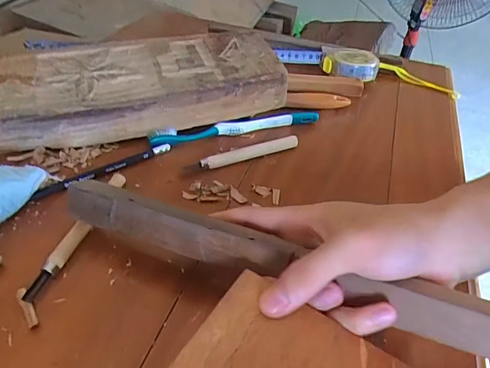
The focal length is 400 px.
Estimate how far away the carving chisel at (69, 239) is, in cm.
30.8
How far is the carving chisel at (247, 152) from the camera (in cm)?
39.1
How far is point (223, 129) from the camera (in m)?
0.422
